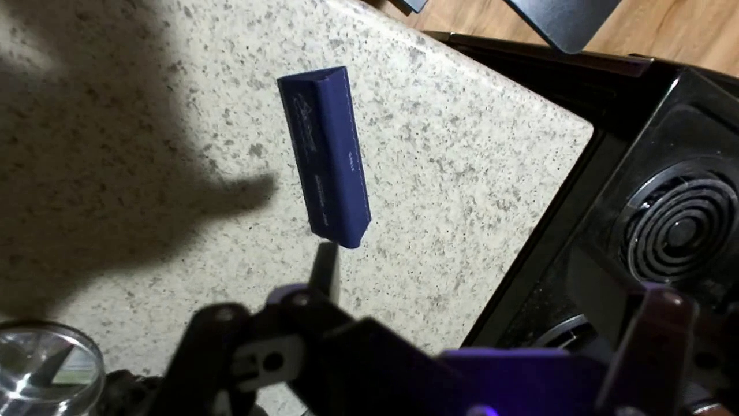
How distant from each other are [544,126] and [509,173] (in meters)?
0.064

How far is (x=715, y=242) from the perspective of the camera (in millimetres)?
542

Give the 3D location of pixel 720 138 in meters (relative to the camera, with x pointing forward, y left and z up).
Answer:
(0.468, -0.384, 0.077)

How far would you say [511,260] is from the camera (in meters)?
0.555

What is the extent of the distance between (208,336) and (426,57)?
1.244 feet

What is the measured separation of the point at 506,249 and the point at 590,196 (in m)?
0.118

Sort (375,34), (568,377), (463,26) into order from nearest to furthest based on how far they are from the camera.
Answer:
1. (568,377)
2. (375,34)
3. (463,26)

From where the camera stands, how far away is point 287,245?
1.568ft

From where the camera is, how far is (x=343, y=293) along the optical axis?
518 millimetres

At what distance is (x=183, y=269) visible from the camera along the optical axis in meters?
0.459

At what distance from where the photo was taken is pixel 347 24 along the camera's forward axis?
1.285 feet

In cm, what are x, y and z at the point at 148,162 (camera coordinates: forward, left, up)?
(40.5, 21.4, 4.4)

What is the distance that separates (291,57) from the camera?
15.50 inches

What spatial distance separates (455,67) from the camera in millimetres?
430

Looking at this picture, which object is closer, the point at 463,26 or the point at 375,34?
the point at 375,34

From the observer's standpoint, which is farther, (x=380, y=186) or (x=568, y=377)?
(x=380, y=186)

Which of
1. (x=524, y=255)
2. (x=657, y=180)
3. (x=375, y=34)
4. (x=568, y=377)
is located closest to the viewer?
(x=568, y=377)

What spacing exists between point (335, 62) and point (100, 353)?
0.405m

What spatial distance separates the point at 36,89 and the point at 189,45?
134 mm

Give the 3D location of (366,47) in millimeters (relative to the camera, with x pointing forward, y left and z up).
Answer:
(403, 6, 154)

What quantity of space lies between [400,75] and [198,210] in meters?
0.247

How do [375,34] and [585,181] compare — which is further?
[585,181]

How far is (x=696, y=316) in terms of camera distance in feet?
0.363
